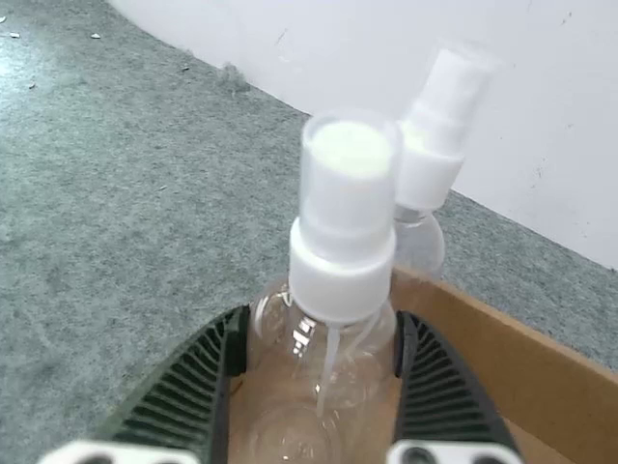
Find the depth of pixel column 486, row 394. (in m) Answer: 0.090 m from the camera.
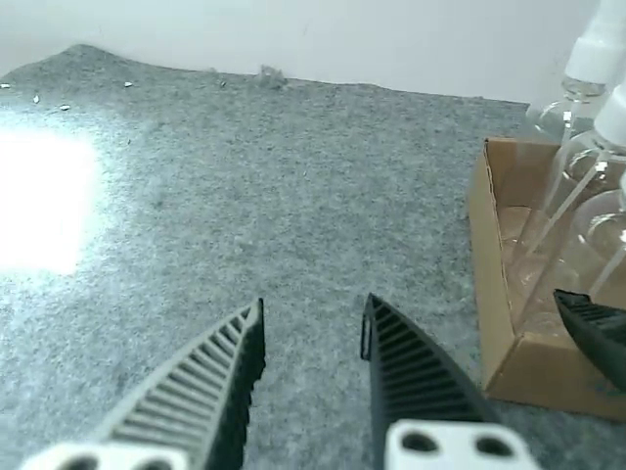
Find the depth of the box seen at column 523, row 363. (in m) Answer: 0.187 m from the camera.
